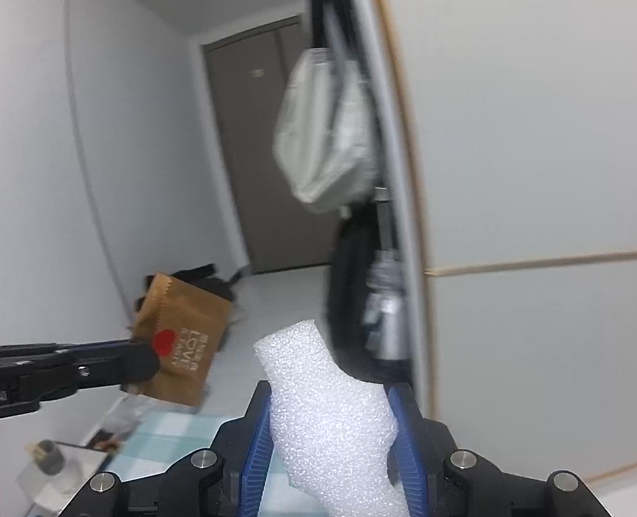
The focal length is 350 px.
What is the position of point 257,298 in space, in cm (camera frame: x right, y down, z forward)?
(-42.3, 27.5, 241.3)

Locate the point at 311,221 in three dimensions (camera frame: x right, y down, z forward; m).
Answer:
(-0.052, -0.295, 2.770)

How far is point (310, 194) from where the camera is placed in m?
0.611

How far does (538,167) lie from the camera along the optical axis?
35.4 centimetres

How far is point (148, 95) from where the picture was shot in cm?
187.6

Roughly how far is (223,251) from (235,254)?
189 millimetres

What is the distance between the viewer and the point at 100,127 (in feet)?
4.768

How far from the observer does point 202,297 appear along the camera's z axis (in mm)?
176

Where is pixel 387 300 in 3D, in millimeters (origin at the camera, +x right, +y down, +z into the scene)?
(122, 73, 606)

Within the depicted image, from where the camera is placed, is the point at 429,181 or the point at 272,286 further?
the point at 272,286

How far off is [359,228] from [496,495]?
1.981 feet

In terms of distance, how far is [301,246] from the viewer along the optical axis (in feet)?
9.349

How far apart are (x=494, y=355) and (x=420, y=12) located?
46.7 cm

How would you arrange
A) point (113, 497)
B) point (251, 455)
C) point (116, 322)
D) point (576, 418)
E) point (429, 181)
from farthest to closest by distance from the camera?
point (116, 322) > point (576, 418) > point (429, 181) > point (251, 455) > point (113, 497)

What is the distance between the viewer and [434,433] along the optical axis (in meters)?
0.087

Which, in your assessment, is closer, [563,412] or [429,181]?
[429,181]

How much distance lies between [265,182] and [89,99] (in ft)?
5.168

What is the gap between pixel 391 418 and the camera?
0.116m

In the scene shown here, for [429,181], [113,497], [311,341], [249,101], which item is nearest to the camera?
[113,497]

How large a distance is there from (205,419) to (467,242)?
1.933 feet

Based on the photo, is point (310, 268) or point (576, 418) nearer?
point (576, 418)

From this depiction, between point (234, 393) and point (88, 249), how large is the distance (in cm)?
93.0

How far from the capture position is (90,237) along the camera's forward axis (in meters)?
1.352
